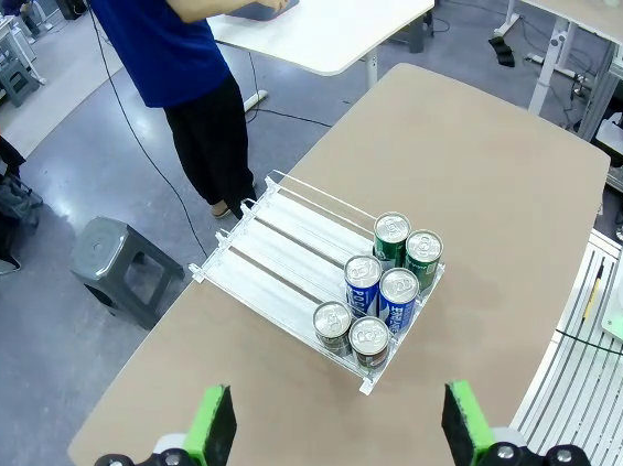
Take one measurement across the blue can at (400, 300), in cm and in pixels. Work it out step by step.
True size ≈ 4.4 cm
Endpoints: (380, 300), (415, 300)
Size in pixels = 415 − 380 = 35 px
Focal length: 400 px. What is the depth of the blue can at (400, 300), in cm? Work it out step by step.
Distance from the camera = focal length × true size / size in pixels = 400 × 4.4 / 35 = 50.3 cm
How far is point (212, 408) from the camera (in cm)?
12.1
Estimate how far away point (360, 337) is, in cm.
50.4
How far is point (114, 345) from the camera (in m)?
1.584
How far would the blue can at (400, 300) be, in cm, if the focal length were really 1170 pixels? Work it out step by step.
Distance from the camera = focal length × true size / size in pixels = 1170 × 4.4 / 35 = 147.1 cm
